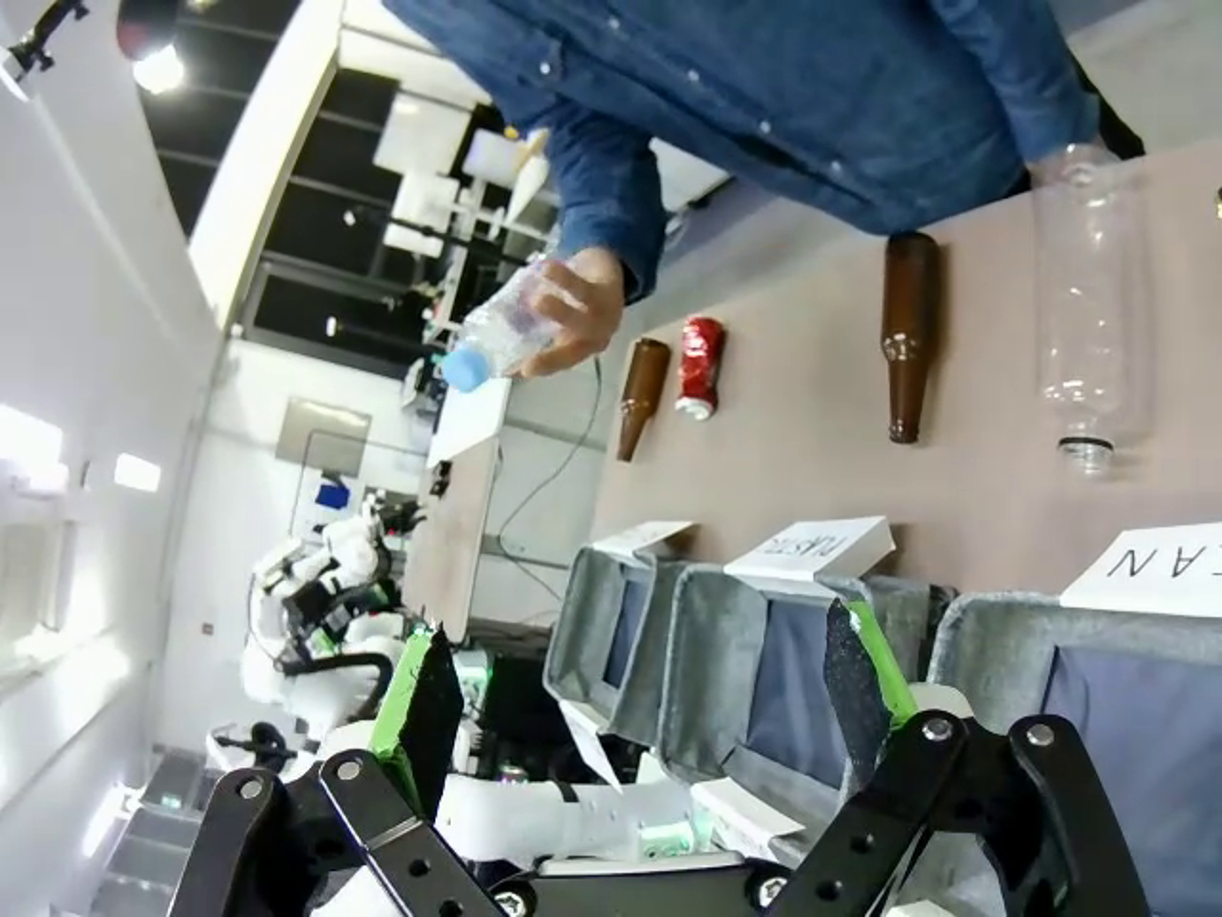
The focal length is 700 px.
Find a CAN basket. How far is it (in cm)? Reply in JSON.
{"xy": [986, 640], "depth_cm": 37.6}
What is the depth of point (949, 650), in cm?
36.6
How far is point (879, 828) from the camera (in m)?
0.078
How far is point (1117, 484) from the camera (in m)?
0.353
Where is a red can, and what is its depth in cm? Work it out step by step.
Position in the image: (699, 363)
Edge pixels: (695, 419), (705, 318)
Apparent size = √((705 − 695)² + (419 − 318)²) = 101 px
Real size ≈ 12.2 cm
Distance from the camera = focal length × real size / apparent size = 700 × 12.2 / 101 = 84.6 cm
